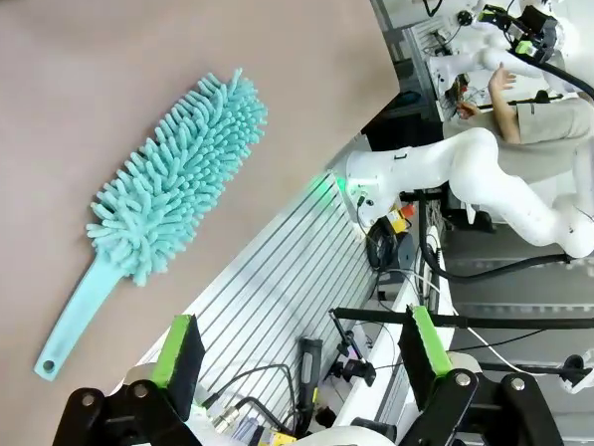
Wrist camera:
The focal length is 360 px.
**Give the 3D distance separating the point at (x=93, y=298) and the point at (x=387, y=42).
A: 51.1 inches B: 108.7 inches C: 74.5 inches D: 158.4 inches**
C

**Which one is more distant from the lens: the point at (x=387, y=42) or the point at (x=93, y=298)?
A: the point at (x=387, y=42) B: the point at (x=93, y=298)**
A

**How do the point at (x=153, y=411) and the point at (x=280, y=132) compare, which is closer to the camera?
A: the point at (x=153, y=411) B: the point at (x=280, y=132)**
A

**Tell me how much more distant the point at (x=366, y=354) is than the point at (x=281, y=373).
A: 5.9 inches B: 11.6 inches**
A

**I want to know how far the point at (x=200, y=407) is from the camera.
A: 20.5 inches B: 12.4 inches**
A

**how far is the point at (x=280, y=132) from the point at (x=200, y=407) in real life
A: 35.4 inches B: 18.2 inches**
B

